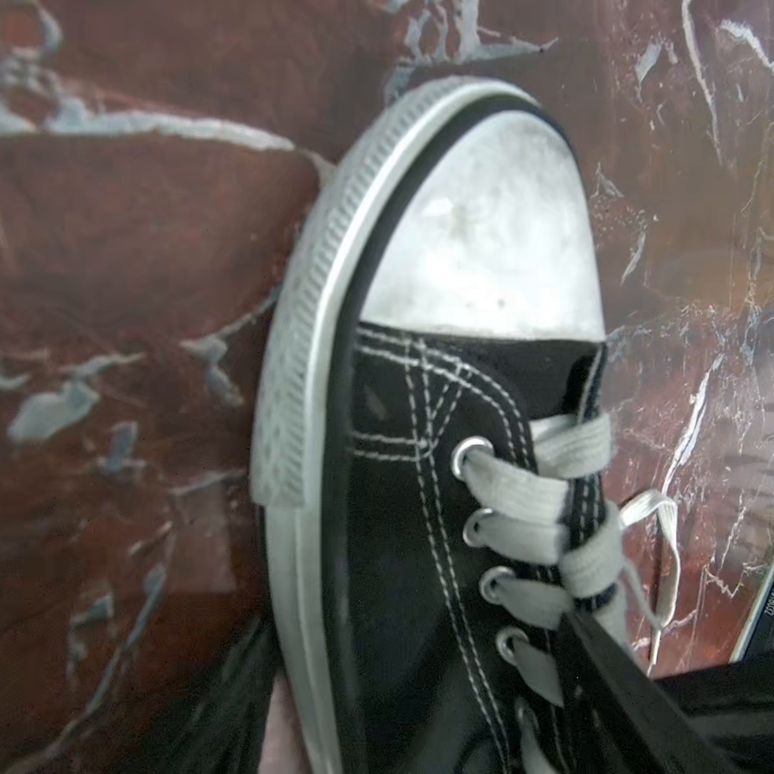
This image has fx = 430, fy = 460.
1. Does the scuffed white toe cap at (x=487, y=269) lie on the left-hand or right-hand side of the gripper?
right
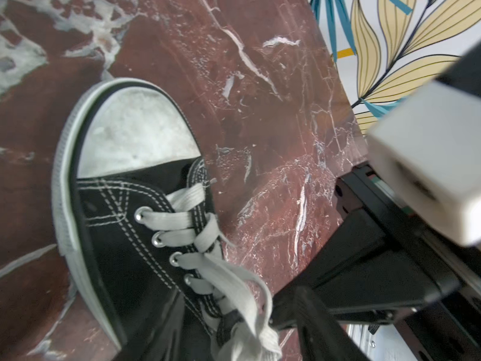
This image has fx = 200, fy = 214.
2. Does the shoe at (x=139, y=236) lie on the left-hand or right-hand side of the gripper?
left
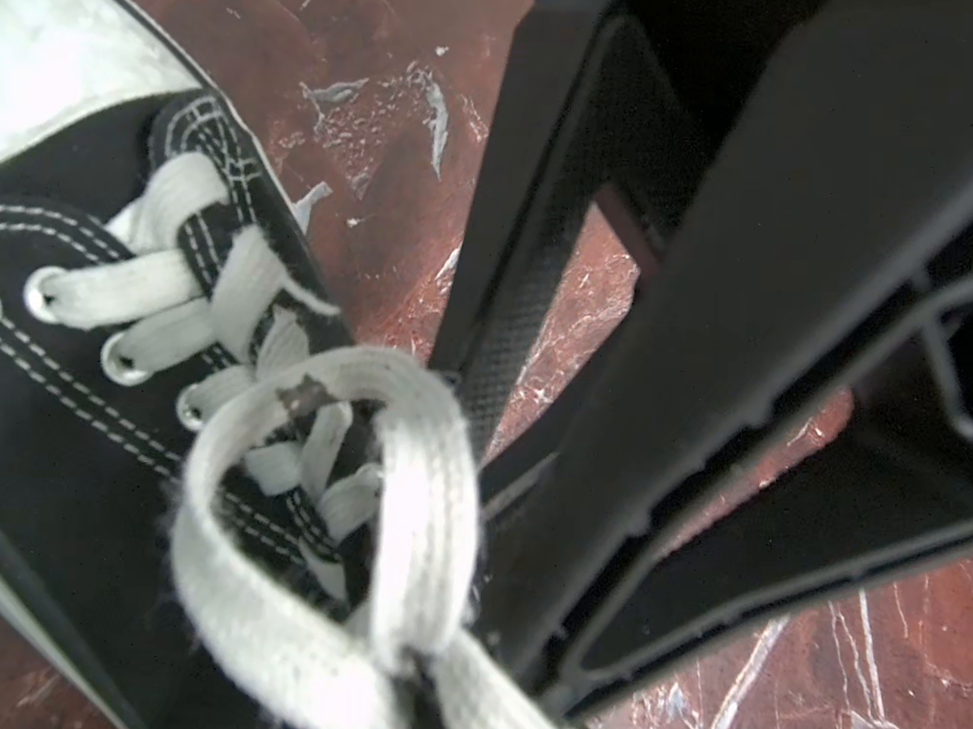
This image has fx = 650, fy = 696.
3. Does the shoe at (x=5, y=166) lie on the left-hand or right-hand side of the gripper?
left
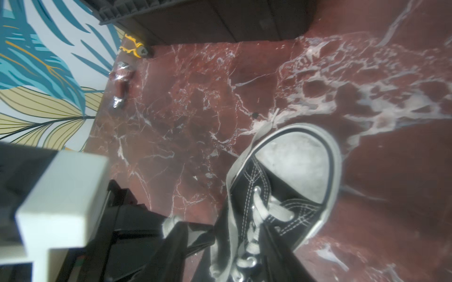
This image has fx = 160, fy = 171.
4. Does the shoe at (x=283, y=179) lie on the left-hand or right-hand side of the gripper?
right
